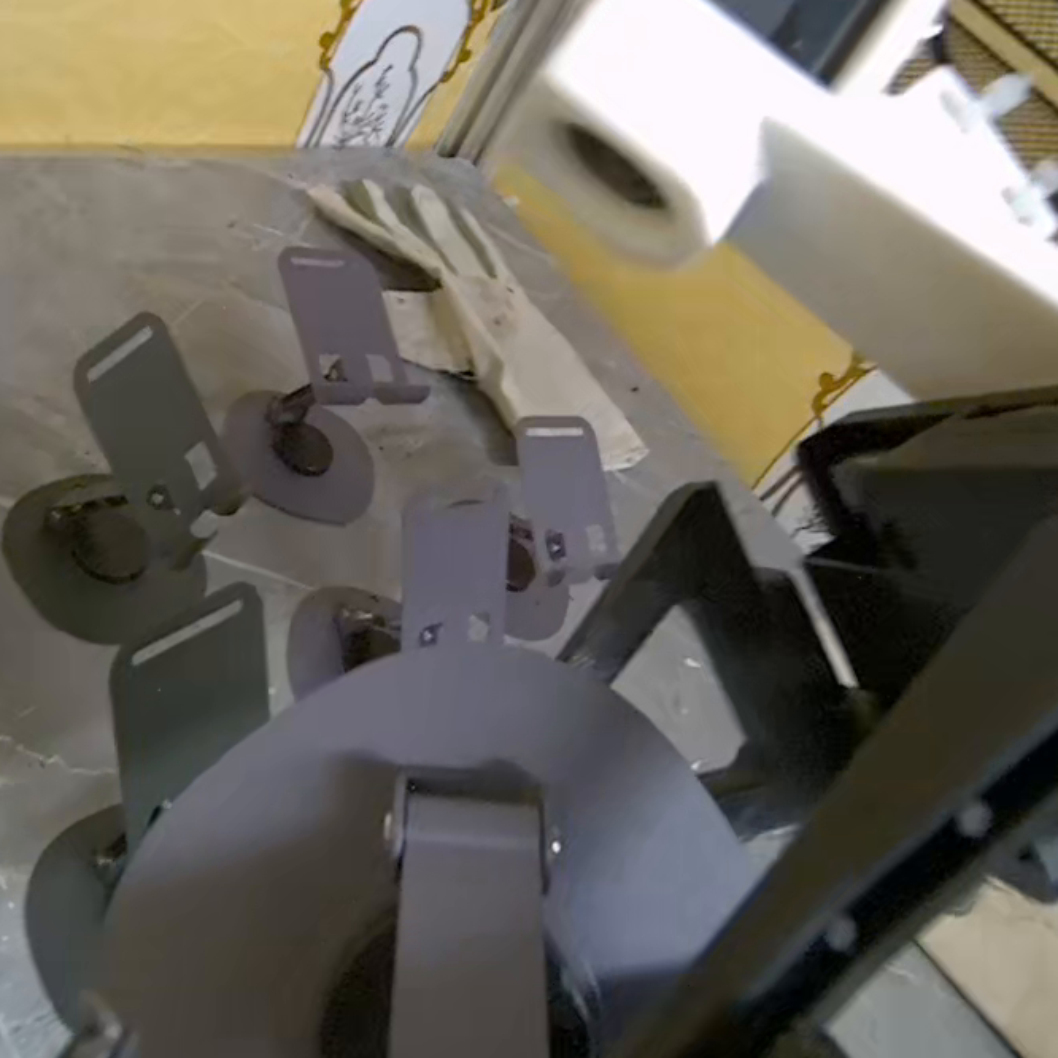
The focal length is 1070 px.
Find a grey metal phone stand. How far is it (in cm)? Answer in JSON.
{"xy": [97, 539], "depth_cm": 45.7}
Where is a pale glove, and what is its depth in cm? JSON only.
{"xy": [532, 374], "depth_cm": 67.9}
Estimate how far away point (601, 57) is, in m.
0.12
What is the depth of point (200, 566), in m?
0.48
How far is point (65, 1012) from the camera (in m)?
0.34
